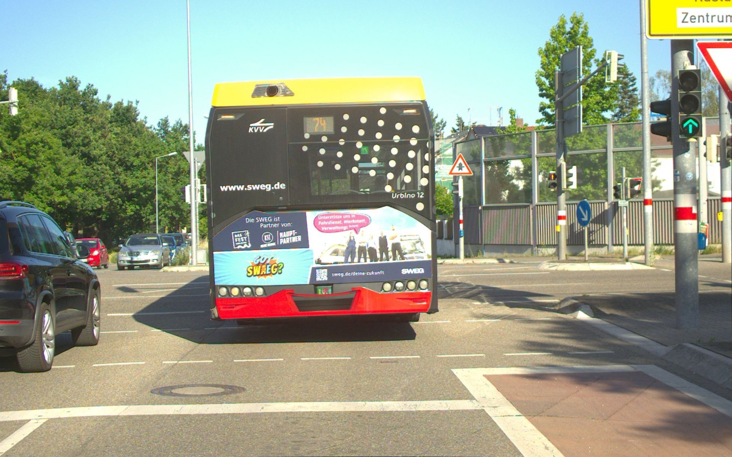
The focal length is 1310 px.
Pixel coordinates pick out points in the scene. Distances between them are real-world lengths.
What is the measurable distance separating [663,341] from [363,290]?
3.60 meters

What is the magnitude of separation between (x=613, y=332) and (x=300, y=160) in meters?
4.73

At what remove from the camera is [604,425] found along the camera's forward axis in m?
9.32

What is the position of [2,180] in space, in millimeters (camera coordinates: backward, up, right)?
(-69396, 2274, -19158)

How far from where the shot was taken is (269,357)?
1370cm

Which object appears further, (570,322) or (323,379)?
(570,322)

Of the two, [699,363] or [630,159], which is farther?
[630,159]

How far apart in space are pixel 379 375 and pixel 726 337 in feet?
16.2

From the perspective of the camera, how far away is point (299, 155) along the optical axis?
14022 millimetres

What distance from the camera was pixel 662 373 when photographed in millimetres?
12151

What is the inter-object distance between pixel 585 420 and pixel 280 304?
5235mm

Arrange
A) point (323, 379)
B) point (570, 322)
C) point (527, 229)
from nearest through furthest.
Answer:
point (323, 379)
point (570, 322)
point (527, 229)

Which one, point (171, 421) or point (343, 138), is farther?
point (343, 138)

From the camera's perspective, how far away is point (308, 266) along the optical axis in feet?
46.1

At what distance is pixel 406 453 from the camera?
829cm

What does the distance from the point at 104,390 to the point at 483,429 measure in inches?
145

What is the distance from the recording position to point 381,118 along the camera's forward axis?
1406cm

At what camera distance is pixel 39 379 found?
12217mm

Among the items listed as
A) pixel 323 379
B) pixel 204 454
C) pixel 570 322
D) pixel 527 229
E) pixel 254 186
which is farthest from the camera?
pixel 527 229

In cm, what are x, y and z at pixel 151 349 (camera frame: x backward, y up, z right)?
(-1493, -142, -242)

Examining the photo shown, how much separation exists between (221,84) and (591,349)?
16.2ft

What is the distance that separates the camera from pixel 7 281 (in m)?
11.8

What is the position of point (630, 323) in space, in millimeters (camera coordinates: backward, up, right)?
(-16991, -1290, 3475)
